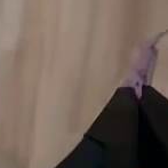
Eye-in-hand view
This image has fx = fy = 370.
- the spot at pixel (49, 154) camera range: 31.2 centimeters
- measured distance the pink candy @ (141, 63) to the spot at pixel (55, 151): 10.0 centimeters
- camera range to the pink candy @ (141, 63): 29.8 centimeters
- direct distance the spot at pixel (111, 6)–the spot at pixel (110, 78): 6.2 centimeters
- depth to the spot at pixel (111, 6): 31.3 centimeters
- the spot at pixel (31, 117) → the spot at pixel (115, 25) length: 10.5 centimeters
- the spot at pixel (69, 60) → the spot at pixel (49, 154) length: 8.0 centimeters
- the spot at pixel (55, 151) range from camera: 31.1 centimeters
